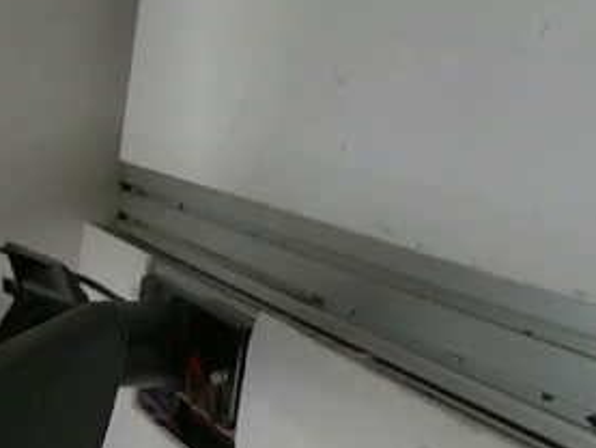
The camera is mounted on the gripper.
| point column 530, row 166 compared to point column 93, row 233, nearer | Point column 530, row 166 |
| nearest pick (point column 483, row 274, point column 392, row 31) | Point column 483, row 274 |
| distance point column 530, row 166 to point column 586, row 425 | 109mm |
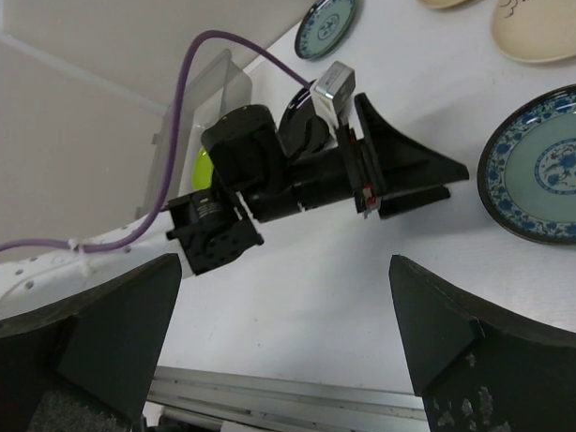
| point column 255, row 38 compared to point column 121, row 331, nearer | Point column 121, row 331 |
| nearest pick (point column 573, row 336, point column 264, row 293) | Point column 573, row 336 |
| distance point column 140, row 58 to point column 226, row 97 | 345mm |
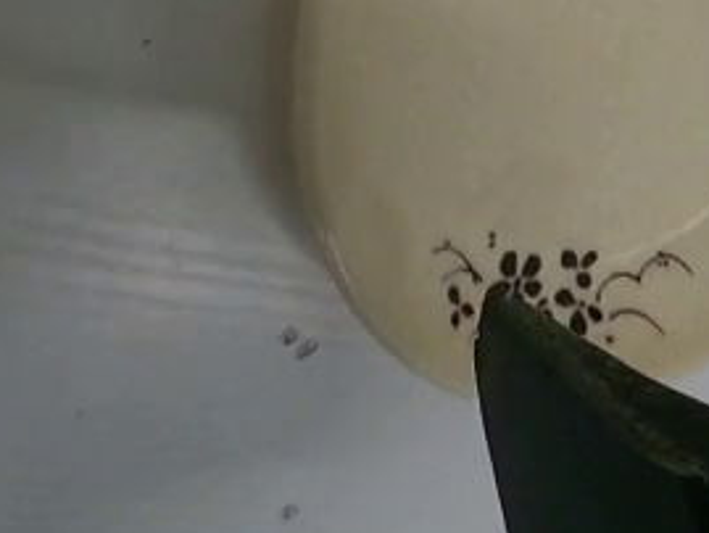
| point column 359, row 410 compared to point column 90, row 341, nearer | Point column 90, row 341 |
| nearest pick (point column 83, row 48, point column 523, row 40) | Point column 83, row 48 |
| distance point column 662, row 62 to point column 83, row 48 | 113mm |
